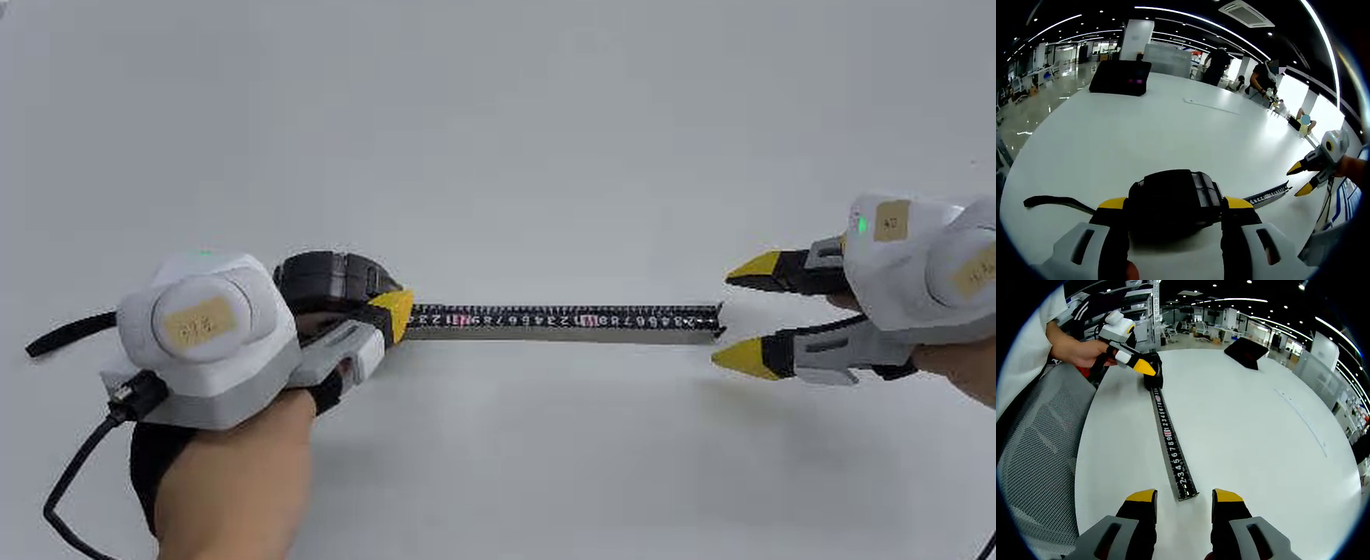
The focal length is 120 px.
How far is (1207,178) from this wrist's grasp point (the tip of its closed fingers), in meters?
0.042

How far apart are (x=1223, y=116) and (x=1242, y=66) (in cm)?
603.9

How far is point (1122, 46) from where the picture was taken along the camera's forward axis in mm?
3422

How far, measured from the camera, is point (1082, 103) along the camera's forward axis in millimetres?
289

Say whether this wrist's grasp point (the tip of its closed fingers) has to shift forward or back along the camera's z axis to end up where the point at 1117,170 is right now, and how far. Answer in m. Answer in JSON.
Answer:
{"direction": "forward", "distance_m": 0.055}

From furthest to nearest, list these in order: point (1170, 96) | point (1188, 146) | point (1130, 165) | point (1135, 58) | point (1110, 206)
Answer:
point (1135, 58), point (1170, 96), point (1188, 146), point (1130, 165), point (1110, 206)

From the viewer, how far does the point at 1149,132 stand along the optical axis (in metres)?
0.263

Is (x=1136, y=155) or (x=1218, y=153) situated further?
(x=1218, y=153)

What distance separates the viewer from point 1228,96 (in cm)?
83.3

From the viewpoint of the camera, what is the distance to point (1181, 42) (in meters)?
4.787

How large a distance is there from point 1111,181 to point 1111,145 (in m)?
0.079

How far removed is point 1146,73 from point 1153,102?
125 millimetres

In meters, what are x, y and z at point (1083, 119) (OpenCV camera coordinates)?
(-0.241, -0.055, 0.238)

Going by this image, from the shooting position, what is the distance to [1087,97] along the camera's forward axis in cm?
32.5

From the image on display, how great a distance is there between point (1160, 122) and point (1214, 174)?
0.178m

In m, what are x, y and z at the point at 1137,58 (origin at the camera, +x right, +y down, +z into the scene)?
(-1.742, -3.391, 3.971)

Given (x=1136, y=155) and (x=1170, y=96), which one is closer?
(x=1136, y=155)

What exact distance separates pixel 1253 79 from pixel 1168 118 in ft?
4.735

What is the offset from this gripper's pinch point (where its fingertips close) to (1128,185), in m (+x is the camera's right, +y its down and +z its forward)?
(-0.077, 0.004, 0.043)

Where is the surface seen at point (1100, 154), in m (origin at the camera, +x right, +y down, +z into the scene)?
(-0.138, 0.024, 0.182)

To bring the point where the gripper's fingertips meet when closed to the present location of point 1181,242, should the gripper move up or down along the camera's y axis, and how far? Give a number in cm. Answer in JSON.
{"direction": "down", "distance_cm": 6.5}

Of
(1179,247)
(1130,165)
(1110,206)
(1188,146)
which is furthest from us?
(1188,146)

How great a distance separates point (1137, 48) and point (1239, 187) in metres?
5.504

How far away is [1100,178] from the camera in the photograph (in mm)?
150

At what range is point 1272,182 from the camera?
0.750ft

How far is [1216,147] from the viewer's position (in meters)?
0.282

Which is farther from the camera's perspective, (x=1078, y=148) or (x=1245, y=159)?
(x=1245, y=159)
